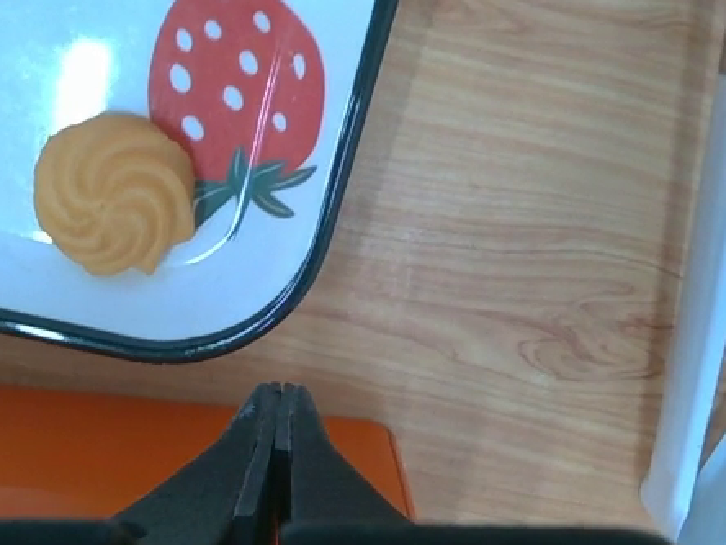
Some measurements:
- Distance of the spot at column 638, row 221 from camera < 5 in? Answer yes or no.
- no
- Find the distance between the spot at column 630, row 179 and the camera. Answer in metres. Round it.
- 0.20 m
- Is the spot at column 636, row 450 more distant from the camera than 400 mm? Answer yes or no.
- no
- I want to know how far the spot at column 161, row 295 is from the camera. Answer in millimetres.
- 190 mm
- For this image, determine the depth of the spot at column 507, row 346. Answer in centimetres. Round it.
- 21 cm
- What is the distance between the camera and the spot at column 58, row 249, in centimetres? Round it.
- 18 cm
